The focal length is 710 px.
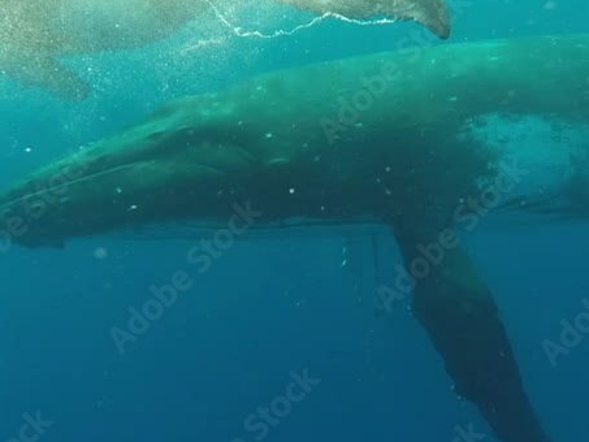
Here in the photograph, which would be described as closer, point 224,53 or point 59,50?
point 59,50

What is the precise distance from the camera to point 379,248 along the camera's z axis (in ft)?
38.4

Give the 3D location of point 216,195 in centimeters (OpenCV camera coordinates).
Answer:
(-83, -28, 760)

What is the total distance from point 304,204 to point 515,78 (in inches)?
113

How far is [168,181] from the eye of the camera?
7315 millimetres

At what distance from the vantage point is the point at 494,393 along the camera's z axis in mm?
7849

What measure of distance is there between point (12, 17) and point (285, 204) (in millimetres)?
8839

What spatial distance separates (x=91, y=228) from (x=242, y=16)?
2834cm

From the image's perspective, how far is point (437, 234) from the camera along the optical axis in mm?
8105

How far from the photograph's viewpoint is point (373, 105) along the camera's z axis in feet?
26.0

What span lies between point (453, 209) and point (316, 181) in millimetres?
1706

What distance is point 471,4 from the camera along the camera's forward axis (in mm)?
49053

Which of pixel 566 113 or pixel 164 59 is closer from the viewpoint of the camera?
pixel 566 113

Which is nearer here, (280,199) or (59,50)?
(280,199)

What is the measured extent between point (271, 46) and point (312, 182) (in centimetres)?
3582

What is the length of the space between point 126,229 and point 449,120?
3766 millimetres

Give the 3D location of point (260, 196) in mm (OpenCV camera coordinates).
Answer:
(-371, -271, 7843)

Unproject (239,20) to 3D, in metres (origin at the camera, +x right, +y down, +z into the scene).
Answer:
(-2.62, -9.69, 33.97)

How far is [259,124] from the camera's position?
25.4 feet

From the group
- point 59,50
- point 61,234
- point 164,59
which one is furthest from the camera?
point 164,59

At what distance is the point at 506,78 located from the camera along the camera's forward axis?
322 inches

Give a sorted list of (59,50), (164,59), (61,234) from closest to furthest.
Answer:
(61,234) < (59,50) < (164,59)

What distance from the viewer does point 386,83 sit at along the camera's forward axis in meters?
8.10
